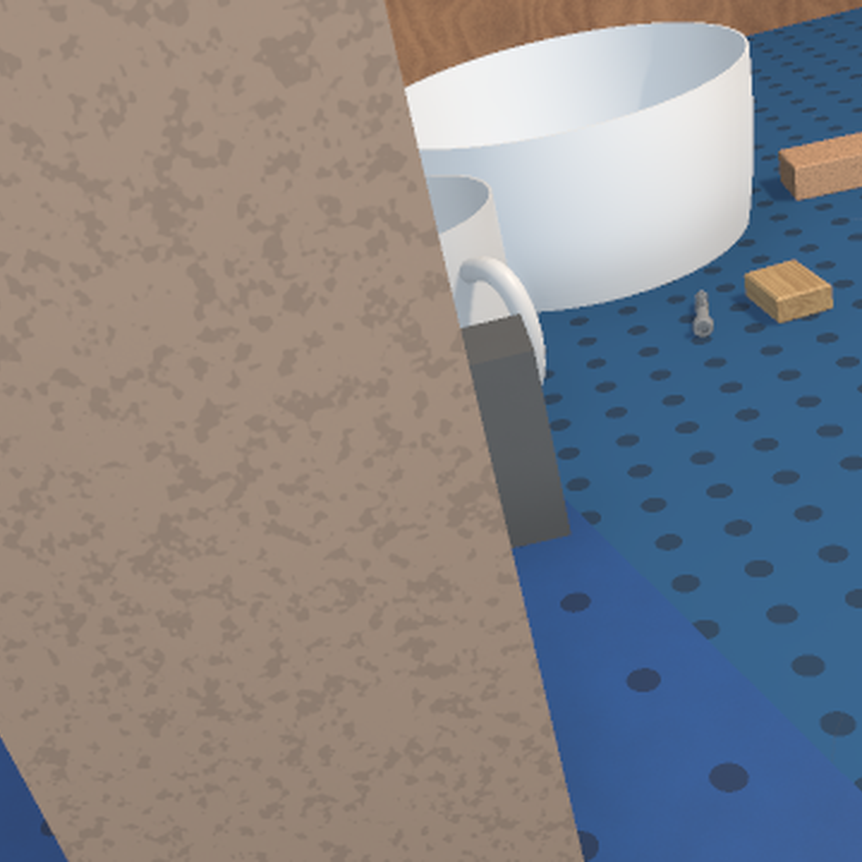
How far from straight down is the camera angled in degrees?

61

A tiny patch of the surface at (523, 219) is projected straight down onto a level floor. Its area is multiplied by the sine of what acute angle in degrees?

4

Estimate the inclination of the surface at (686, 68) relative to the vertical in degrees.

2

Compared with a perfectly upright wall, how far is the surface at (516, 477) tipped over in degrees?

0

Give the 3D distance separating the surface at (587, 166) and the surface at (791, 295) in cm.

11.5

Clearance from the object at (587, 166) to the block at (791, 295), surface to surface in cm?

4.5

